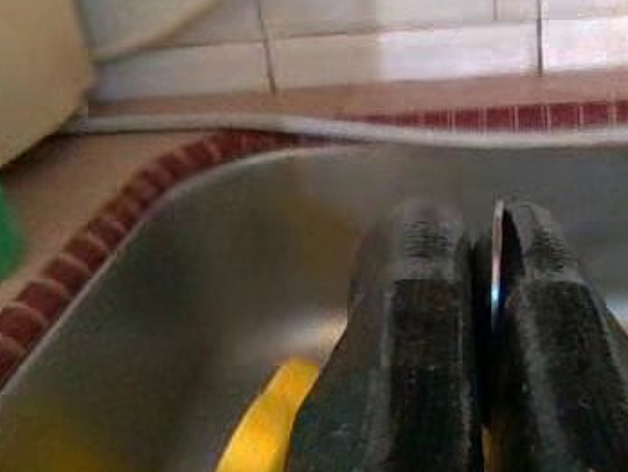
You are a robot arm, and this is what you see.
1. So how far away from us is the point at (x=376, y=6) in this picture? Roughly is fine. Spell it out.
Forty-eight centimetres.
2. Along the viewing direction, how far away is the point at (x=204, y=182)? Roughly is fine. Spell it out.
Forty-three centimetres.
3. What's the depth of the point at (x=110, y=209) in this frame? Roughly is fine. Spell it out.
Thirty-nine centimetres.
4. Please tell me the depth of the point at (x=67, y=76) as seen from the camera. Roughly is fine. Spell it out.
Forty-six centimetres.
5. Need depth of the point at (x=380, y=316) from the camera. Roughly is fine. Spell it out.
Seven centimetres.
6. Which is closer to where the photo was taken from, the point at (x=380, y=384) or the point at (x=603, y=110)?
The point at (x=380, y=384).
